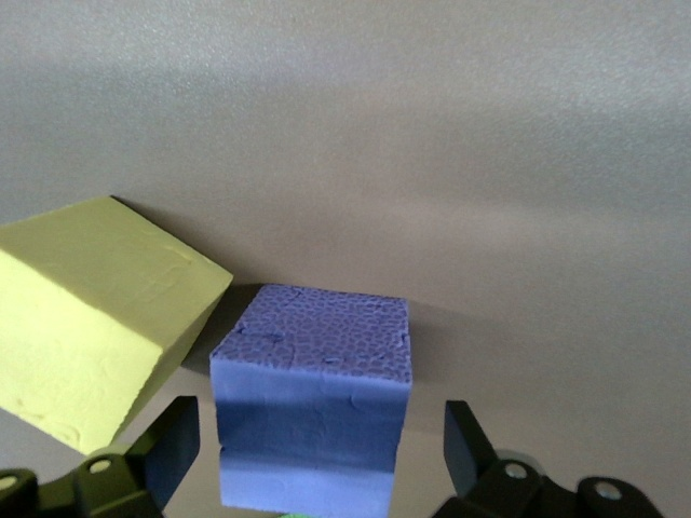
<question>the depth at the yellow block near (x=92, y=313) (m)? A rough figure will do.</question>
<answer>0.13 metres</answer>
<question>Give the depth of the light blue block near (x=313, y=409) relative to the camera. Use m. A rough figure will do.</question>
<answer>0.13 metres</answer>
<question>Compute the depth of the spot at pixel (x=78, y=301) in camera coordinates. Use m. A rough figure will do.</question>
<answer>0.12 metres</answer>
